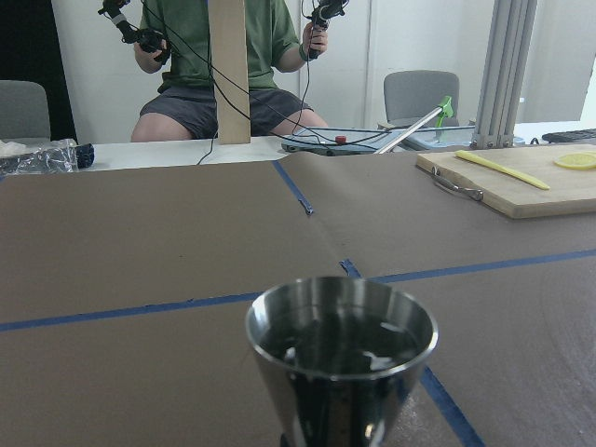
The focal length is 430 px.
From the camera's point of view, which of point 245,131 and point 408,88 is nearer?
point 245,131

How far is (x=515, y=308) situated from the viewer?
32.0 centimetres

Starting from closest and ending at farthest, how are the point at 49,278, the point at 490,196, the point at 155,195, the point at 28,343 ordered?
the point at 28,343
the point at 49,278
the point at 490,196
the point at 155,195

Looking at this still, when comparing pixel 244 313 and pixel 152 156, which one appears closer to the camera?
pixel 244 313

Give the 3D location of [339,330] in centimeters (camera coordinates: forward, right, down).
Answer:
(20.2, 1.9, 4.9)

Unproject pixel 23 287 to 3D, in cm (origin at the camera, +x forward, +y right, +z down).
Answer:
(34.9, -22.2, 5.0)

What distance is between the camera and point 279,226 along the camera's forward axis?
46.1 cm

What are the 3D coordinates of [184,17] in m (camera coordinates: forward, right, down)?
(1.549, -0.407, -0.748)

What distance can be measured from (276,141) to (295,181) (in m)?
0.745

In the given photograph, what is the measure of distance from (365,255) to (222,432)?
0.220m

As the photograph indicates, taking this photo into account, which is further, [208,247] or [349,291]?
[208,247]

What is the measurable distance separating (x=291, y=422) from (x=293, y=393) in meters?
0.016

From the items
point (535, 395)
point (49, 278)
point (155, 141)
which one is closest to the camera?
point (535, 395)

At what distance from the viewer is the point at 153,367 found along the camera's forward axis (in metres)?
0.264

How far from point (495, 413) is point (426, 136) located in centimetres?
107.9

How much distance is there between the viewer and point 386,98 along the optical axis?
236.5 cm

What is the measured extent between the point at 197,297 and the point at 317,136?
946 mm

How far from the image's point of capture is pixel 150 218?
0.485m

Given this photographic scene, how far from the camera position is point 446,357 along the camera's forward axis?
0.271 meters

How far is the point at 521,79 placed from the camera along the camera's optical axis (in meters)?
0.728

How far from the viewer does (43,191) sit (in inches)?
22.45

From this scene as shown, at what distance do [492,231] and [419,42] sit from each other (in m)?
2.543

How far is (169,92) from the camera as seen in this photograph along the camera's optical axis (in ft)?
5.052
